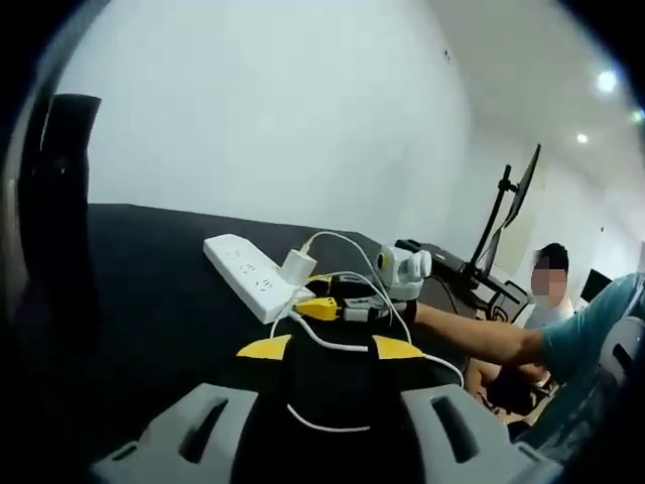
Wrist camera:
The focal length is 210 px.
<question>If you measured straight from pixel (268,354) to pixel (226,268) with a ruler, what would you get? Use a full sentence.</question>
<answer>Measured point to point, pixel (268,354) and pixel (226,268) are 247 mm apart.</answer>
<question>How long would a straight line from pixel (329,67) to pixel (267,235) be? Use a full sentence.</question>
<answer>The direct distance between pixel (329,67) and pixel (267,235) works out to 616 mm.</answer>
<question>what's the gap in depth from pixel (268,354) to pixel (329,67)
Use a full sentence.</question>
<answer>The distance from the camera to pixel (329,67) minus the distance to pixel (268,354) comes out to 474 mm.</answer>
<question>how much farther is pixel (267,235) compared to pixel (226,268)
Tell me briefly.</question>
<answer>Depth-wise, pixel (267,235) exceeds pixel (226,268) by 280 mm.</answer>
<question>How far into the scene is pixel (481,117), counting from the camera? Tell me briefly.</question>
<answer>The range from the camera to pixel (481,117) is 1740 mm.</answer>
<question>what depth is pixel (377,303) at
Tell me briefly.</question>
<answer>The depth of pixel (377,303) is 299 mm.</answer>
